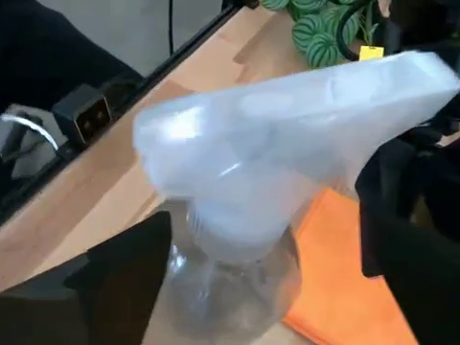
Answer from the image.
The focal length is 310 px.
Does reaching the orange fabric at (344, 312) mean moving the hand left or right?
right
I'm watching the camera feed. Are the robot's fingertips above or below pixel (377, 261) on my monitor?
above
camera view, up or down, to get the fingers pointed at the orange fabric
down
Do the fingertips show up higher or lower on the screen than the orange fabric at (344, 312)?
higher
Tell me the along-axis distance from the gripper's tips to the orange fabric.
13.8 centimetres
